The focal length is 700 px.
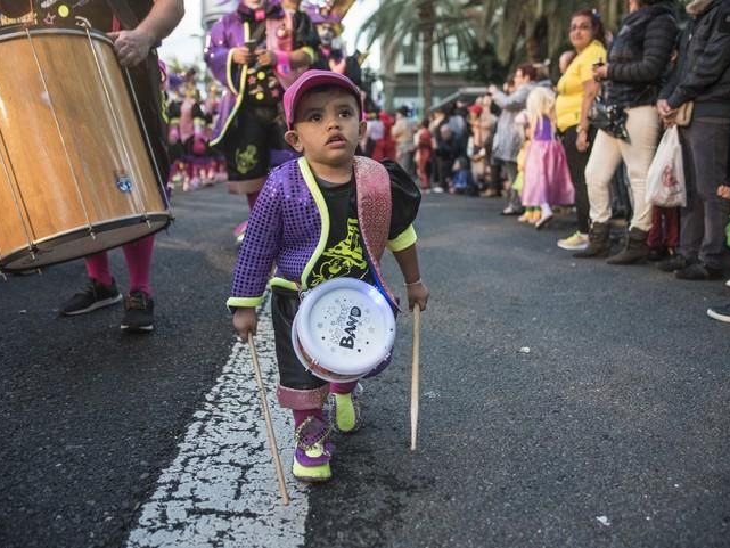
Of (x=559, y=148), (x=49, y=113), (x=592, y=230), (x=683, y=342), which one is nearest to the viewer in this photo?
(x=49, y=113)

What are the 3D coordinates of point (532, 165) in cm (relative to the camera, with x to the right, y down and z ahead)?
(192, -124, 797)

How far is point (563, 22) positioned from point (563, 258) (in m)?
13.0

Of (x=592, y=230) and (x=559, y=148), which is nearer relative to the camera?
(x=592, y=230)

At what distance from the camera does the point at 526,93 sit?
9026 millimetres

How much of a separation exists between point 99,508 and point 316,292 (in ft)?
2.57

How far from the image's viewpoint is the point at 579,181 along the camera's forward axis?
6238mm

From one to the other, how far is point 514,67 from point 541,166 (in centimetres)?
1465

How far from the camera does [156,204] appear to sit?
2783mm

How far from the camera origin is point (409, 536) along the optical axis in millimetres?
1697

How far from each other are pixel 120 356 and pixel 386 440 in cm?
137

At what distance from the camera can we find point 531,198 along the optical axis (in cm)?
796

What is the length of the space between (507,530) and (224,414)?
110 centimetres

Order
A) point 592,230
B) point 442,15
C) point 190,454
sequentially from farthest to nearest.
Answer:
point 442,15, point 592,230, point 190,454

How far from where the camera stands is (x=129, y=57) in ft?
9.27

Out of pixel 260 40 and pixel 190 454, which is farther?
pixel 260 40

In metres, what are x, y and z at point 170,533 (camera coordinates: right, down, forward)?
(-0.47, 0.63, 1.69)

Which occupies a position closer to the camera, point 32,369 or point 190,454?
point 190,454

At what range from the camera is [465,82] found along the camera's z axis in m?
44.0

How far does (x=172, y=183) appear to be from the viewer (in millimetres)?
15682

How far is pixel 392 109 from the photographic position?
148ft

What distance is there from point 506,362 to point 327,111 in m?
1.47

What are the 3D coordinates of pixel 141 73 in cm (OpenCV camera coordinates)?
(-101, -91, 317)
